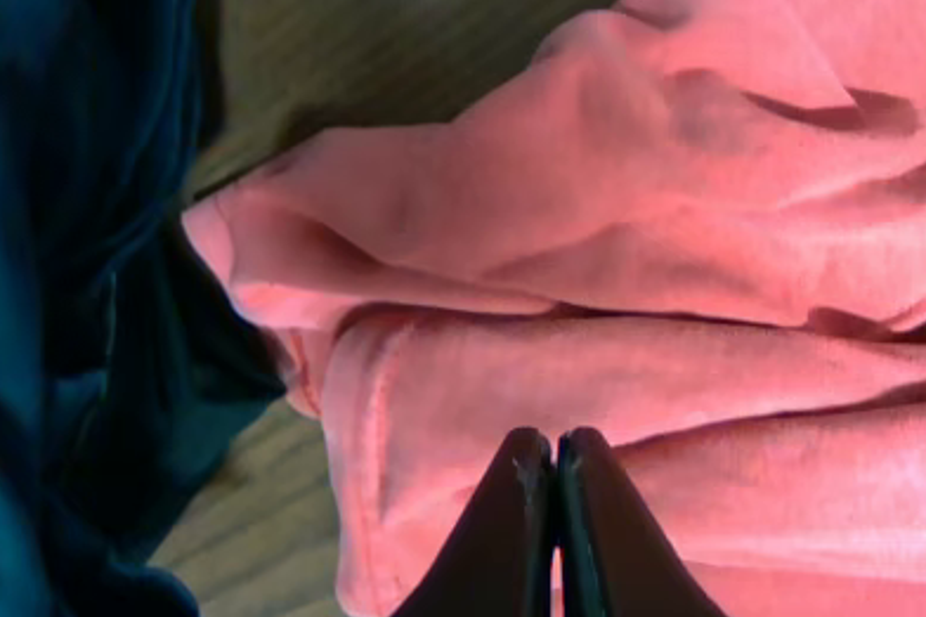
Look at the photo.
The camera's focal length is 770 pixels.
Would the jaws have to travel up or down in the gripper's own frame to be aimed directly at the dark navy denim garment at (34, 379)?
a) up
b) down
b
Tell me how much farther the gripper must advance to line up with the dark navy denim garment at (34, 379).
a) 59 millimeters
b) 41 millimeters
b
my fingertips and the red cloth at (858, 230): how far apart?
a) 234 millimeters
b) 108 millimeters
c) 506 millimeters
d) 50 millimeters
b
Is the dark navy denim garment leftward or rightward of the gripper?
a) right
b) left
b
